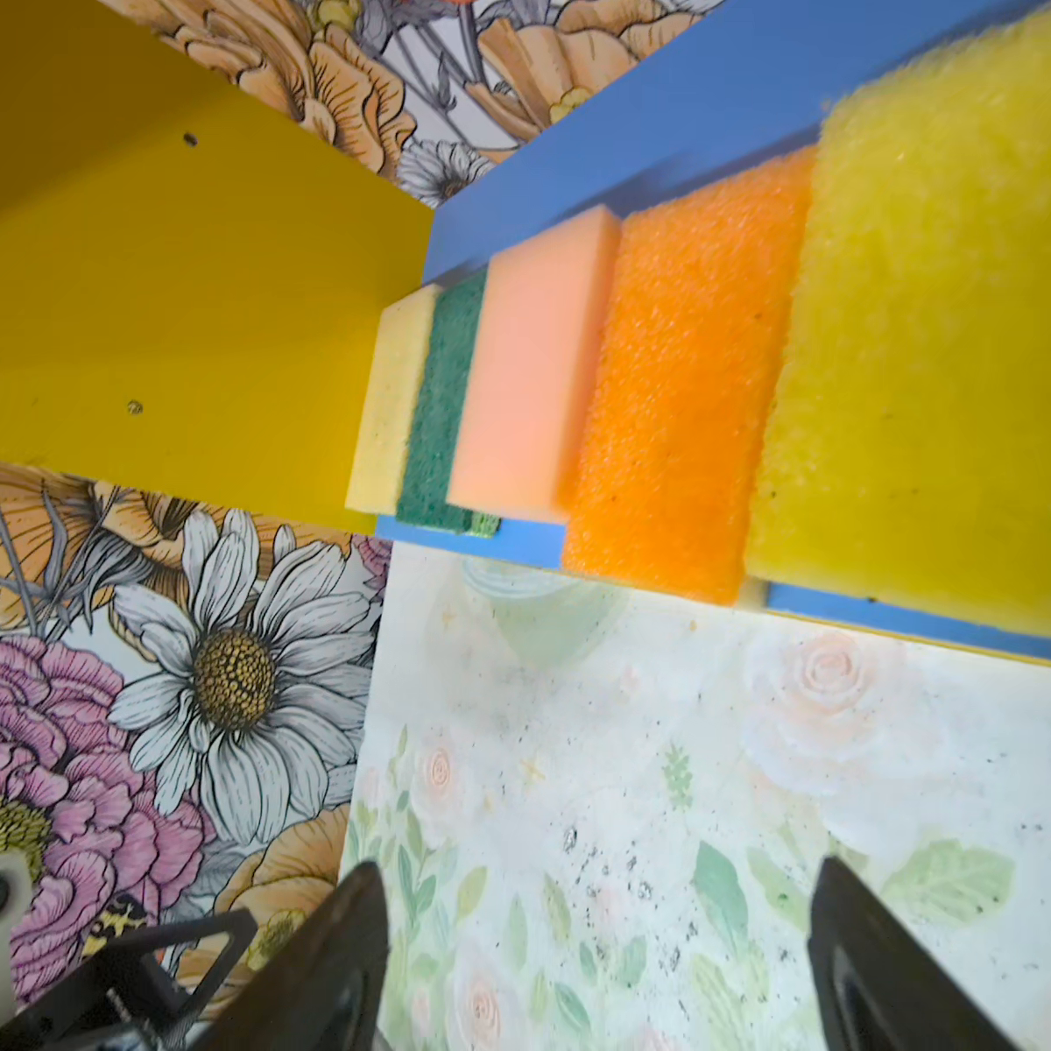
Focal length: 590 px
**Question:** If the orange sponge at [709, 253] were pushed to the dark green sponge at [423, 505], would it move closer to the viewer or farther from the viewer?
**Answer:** farther

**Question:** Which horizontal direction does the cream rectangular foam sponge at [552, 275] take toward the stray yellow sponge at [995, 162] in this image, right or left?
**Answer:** right

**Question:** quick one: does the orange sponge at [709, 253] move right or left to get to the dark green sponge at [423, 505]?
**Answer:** left

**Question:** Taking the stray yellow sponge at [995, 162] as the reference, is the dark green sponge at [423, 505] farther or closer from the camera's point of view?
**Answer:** farther

